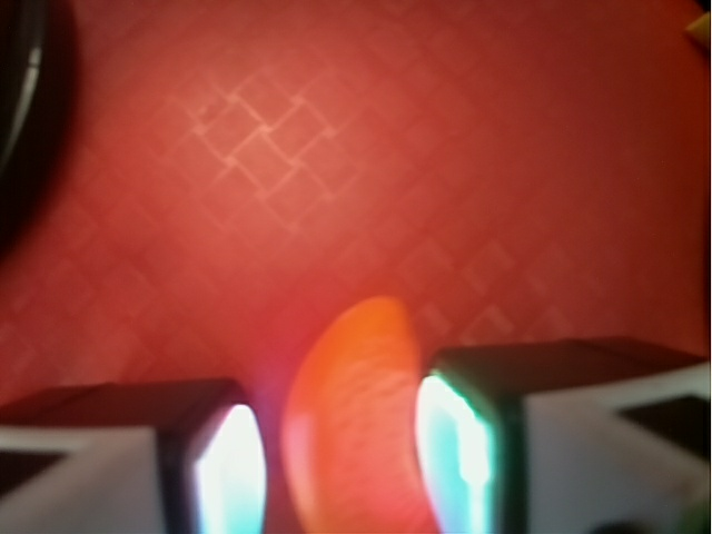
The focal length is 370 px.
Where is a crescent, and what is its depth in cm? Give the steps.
Position in the image: (354, 429)
Edge pixels: (281, 425), (415, 413)
Apparent span = sqrt((415 - 281)^2 + (425 - 413)^2) = 135 px
Real span: about 2.3 cm
Depth = focal length * real span / apparent span = 370 * 2.3 / 135 = 6.3 cm
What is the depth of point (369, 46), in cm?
6.7
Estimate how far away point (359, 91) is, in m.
0.066
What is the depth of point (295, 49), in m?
0.066
